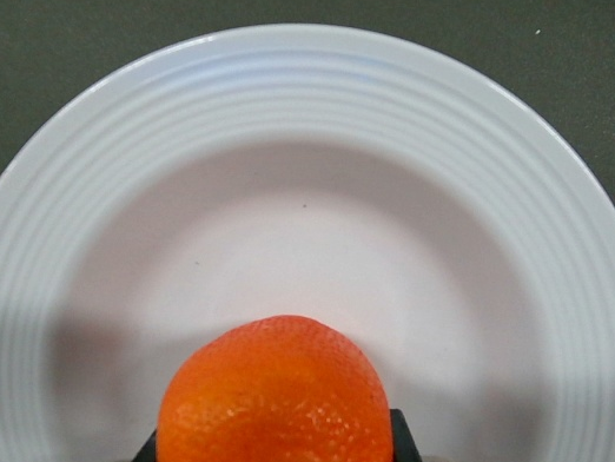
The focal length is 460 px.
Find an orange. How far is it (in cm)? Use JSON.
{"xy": [277, 444], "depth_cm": 10.6}
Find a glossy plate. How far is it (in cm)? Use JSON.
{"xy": [500, 225], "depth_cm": 14.1}
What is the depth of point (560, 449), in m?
0.144
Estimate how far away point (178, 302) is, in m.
0.160
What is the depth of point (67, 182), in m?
0.139
